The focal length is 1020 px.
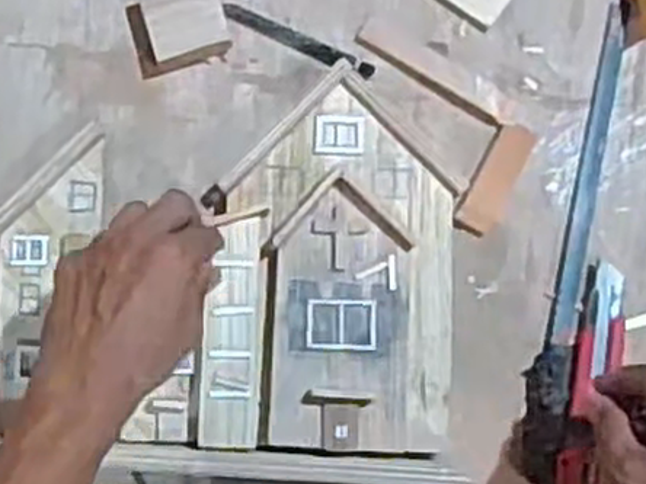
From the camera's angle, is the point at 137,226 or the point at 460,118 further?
the point at 460,118

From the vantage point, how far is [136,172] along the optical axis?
676mm

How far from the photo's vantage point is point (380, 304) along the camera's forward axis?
2.109 ft

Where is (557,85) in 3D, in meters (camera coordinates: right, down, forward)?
(0.152, -0.102, 0.705)

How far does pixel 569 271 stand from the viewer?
68.7 cm

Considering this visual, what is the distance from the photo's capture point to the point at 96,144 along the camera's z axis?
0.661 m

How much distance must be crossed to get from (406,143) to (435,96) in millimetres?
41

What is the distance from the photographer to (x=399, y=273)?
0.646 m

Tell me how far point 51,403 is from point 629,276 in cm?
38.9

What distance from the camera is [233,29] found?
27.01 inches

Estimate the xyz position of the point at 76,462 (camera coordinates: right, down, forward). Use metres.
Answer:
(-0.118, 0.106, 0.475)

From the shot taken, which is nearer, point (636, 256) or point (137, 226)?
point (137, 226)

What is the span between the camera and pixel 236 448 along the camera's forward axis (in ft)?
2.055

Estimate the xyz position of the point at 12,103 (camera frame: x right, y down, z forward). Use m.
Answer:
(-0.209, -0.094, 0.674)

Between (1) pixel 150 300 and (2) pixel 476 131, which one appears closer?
(1) pixel 150 300

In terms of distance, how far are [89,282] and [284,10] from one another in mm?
255

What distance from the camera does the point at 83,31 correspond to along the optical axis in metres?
0.684

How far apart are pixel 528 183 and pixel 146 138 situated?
0.829ft

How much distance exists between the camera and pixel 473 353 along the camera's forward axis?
2.224 feet

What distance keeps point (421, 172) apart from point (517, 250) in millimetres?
82

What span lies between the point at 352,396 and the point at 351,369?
0.016 metres
